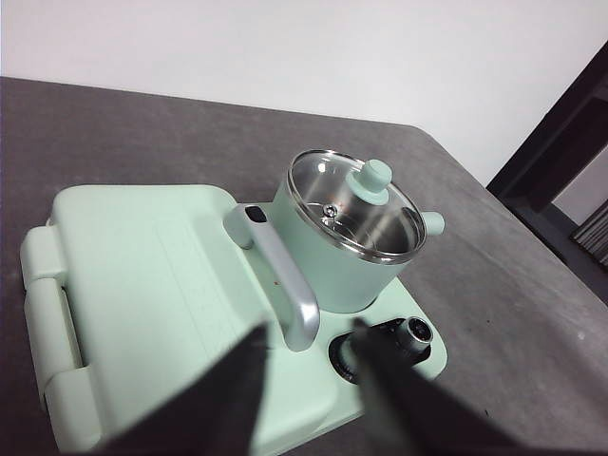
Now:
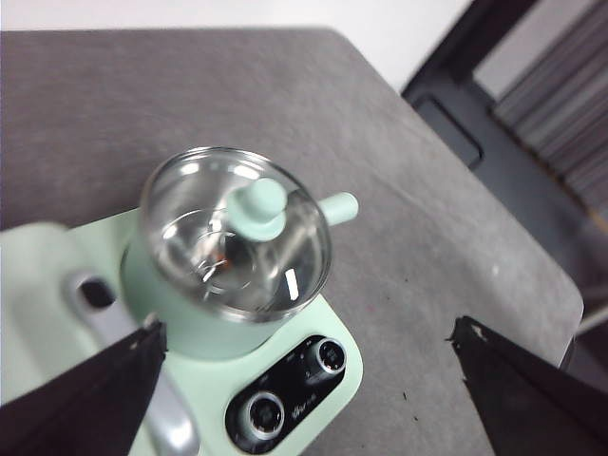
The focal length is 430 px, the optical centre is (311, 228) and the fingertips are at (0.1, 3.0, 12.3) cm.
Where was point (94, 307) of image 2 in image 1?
[254, 221]
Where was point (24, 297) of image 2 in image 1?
[202, 219]
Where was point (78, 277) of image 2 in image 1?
[243, 206]
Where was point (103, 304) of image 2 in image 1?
[259, 221]
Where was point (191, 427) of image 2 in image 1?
[316, 309]
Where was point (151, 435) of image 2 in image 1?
[282, 319]
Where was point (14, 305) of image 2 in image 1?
[197, 222]
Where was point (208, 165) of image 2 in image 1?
[330, 169]
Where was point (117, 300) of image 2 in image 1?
[268, 222]
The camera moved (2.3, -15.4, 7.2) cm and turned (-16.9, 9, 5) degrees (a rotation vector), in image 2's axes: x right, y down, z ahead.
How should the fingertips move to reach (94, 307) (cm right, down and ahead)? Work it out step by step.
Same point in image 1: (254, 221)
Lens distortion: small
Without the rotation = (254, 221) rotated by (16.9, -9, -5) degrees = (172, 96)
Disparity in y = 96 - 307 = -211 px
Pixels from centre = 96 - 228 = -132 px
Depth = (focal length * move down - pixels from centre * move ahead) / disparity = (430 * (-15.4) - (-132) * 7.2) / (-211) = (-6622 - (-950.4)) / (-211) = -5671.6 / (-211) = 26.9 cm
Right of the camera ≈ -13.4 cm
Down from the camera ≈ 4.9 cm
Offset = (right, down, depth) - fingertips = (-13.4, 4.9, 26.9) - (0.1, 3.0, 12.3) = (-13.5, 1.9, 14.6) cm
Between the fingers? no
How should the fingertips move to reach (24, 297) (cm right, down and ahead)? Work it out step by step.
Same point in image 1: (202, 219)
Lens distortion: small
Without the rotation = (202, 219) rotated by (16.9, -9, -5) degrees = (112, 97)
Disparity in y = 97 - 297 = -200 px
Pixels from centre = 97 - 228 = -131 px
Depth = (focal length * move down - pixels from centre * move ahead) / disparity = (430 * (-15.4) - (-131) * 7.2) / (-200) = (-6622 - (-943.2)) / (-200) = -5678.8 / (-200) = 28.4 cm
Right of the camera ≈ -18.8 cm
Down from the camera ≈ 4.6 cm
Offset = (right, down, depth) - fingertips = (-18.8, 4.6, 28.4) - (0.1, 3.0, 12.3) = (-18.9, 1.6, 16.1) cm
Between the fingers? no
